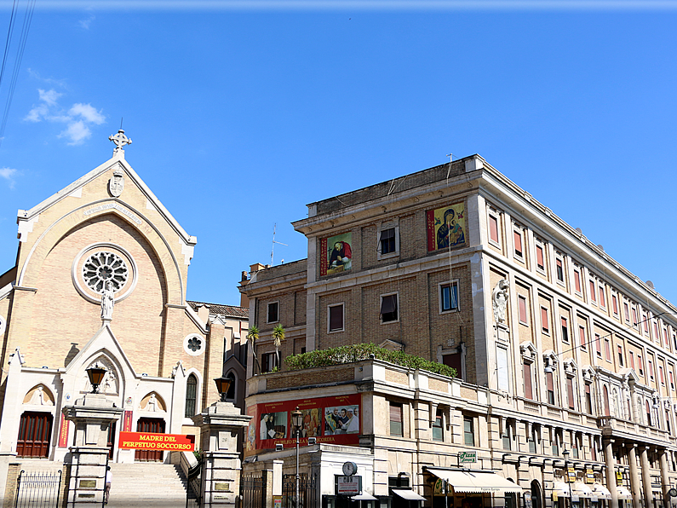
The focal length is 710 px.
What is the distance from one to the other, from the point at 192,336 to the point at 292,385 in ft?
46.6

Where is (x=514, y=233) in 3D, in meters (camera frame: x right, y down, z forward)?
(10.30, -1.22, 41.19)

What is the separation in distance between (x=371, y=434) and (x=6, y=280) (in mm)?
25154

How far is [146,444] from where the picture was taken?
22.0m

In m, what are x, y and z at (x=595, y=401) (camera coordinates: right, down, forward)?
(16.69, 9.53, 45.71)

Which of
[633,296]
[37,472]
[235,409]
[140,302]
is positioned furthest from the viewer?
[633,296]

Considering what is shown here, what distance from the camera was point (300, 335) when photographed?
153 feet

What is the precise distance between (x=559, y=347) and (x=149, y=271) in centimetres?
2563

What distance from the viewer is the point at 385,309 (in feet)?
131

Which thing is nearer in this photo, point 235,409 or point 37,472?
point 235,409

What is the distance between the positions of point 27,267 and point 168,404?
10986 mm

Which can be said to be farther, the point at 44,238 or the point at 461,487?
the point at 44,238

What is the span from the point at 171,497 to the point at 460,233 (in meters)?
19.6

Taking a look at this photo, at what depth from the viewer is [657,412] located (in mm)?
56002

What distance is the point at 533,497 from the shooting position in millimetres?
36626

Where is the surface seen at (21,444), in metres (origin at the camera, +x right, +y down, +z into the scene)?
(-16.18, 9.72, 36.16)

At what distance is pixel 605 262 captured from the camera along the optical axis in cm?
5182

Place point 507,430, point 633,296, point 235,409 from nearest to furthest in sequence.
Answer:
point 235,409
point 507,430
point 633,296

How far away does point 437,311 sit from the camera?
3759cm

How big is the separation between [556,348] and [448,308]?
9566 millimetres

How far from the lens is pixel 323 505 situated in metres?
25.0

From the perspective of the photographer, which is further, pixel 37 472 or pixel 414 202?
pixel 414 202

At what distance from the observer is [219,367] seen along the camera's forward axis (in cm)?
4383
